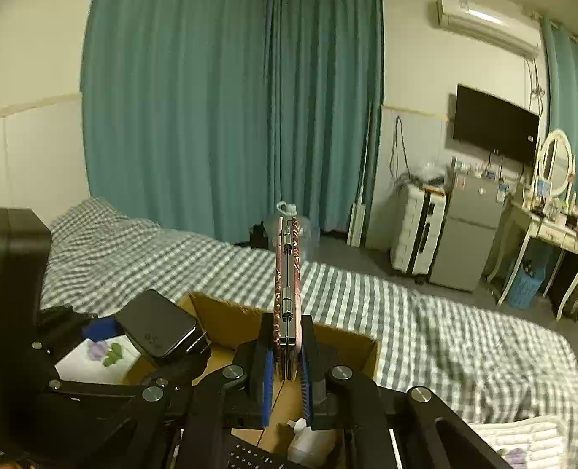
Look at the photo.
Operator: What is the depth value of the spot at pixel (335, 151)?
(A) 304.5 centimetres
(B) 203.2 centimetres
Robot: (B)
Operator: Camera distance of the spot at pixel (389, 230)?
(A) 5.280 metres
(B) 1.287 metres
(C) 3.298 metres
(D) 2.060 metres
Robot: (D)
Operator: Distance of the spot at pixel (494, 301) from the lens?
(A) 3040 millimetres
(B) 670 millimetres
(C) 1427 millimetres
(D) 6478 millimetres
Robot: (C)
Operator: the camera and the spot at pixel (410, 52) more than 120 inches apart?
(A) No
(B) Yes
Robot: (A)
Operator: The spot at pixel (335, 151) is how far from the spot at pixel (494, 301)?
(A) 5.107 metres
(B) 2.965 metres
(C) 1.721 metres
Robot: (C)
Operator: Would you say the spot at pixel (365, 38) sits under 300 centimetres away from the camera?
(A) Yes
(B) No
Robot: (A)
